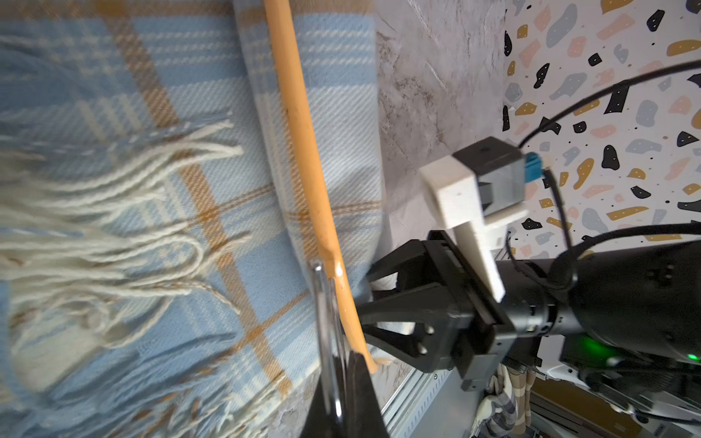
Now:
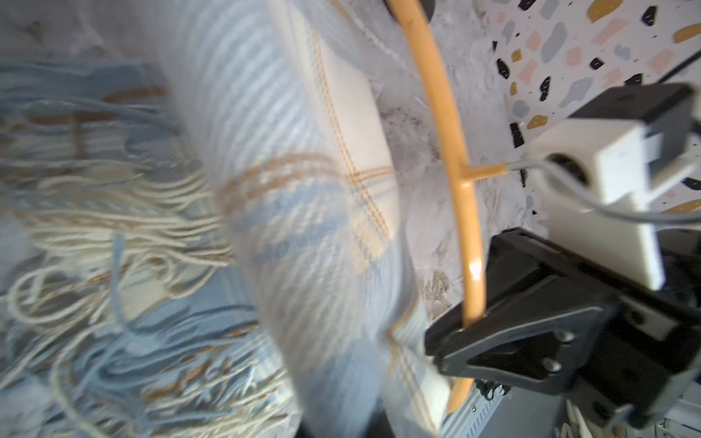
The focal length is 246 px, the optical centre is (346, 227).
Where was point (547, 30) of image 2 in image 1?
[559, 10]
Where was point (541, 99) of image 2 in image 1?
[535, 86]
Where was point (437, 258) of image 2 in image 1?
hidden
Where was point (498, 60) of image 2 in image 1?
[505, 33]
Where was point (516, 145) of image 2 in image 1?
[503, 130]
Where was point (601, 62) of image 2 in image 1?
[599, 60]
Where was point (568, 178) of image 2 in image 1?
moved
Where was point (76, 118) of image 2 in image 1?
out of view
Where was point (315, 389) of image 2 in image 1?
moved
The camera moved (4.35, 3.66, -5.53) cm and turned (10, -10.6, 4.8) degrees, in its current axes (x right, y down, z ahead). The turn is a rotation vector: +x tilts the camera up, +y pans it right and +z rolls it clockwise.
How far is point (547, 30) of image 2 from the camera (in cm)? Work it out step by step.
Same point in image 1: (559, 10)
Lens distortion: small, but non-square pixels can throw off triangulation
Estimated depth ≈ 49.5 cm
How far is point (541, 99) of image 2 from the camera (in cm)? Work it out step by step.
Same point in image 1: (535, 86)
Lens distortion: small, but non-square pixels can throw off triangulation
Estimated depth ≈ 54.0 cm
